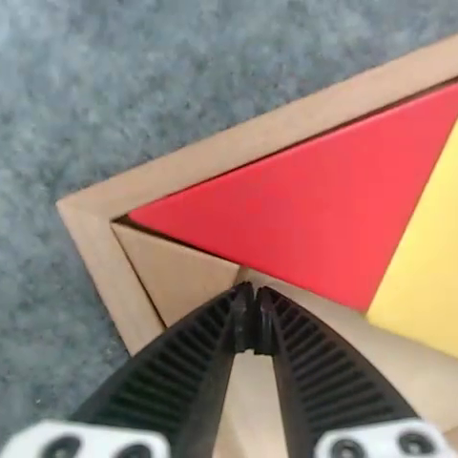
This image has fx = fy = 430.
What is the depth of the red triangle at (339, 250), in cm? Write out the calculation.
Physical span: about 4.8 cm
Opposite edges: (298, 145), (363, 309)
Span in the image = sqrt((363 - 298)^2 + (309 - 145)^2) = 176 px
Distance = focal length * physical span / span in the image = 430 * 4.8 / 176 = 11.7 cm
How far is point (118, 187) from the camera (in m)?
0.11
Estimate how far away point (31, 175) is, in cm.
11.5
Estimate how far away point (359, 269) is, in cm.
11.8
